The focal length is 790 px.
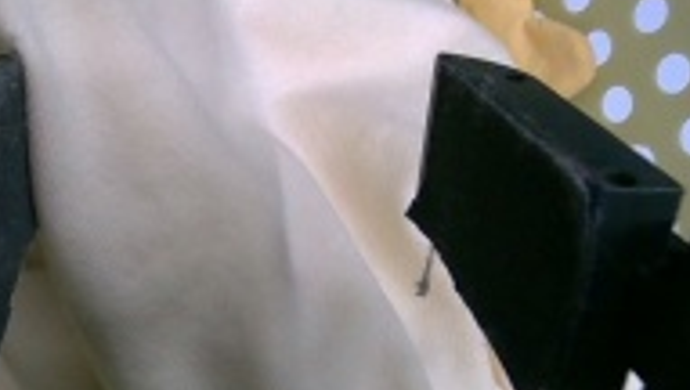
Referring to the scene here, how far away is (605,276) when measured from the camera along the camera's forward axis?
89mm

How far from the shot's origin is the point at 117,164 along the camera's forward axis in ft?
0.364

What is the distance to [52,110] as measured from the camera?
4.18 inches

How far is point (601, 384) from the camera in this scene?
94 mm

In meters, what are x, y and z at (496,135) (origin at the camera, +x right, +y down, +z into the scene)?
(0.018, -0.007, 0.102)

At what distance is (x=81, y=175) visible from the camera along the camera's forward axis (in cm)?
10.8

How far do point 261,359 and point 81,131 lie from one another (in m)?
0.050

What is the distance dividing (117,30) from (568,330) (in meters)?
0.074

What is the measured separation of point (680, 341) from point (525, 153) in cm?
2.5

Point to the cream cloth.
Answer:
(182,95)

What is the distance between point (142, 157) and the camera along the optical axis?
0.382ft

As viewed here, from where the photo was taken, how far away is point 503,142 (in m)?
0.100

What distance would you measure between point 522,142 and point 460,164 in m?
0.015

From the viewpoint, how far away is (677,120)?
199 millimetres

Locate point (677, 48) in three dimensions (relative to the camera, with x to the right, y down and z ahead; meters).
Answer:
(0.076, -0.034, 0.200)
